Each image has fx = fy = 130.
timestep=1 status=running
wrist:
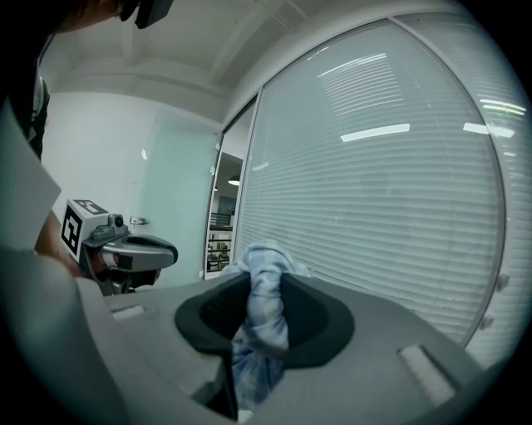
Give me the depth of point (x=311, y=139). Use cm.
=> 47
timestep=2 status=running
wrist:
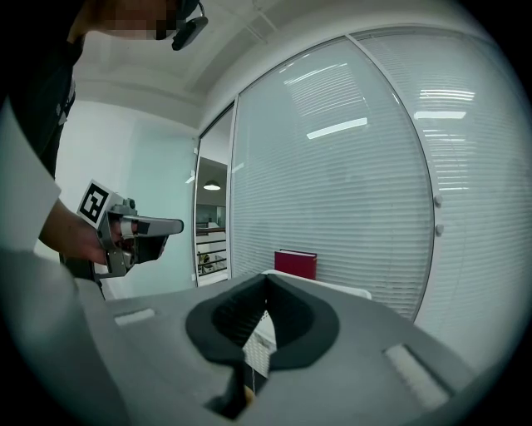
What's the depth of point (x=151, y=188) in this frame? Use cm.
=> 119
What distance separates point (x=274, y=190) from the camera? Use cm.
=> 70
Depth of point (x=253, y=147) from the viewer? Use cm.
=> 83
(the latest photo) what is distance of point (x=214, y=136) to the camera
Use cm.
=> 202
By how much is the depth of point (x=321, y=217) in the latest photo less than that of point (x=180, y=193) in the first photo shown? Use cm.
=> 87
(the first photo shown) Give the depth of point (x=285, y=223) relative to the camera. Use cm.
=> 53
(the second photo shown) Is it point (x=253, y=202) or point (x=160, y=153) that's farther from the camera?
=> point (x=160, y=153)
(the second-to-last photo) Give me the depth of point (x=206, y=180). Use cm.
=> 158
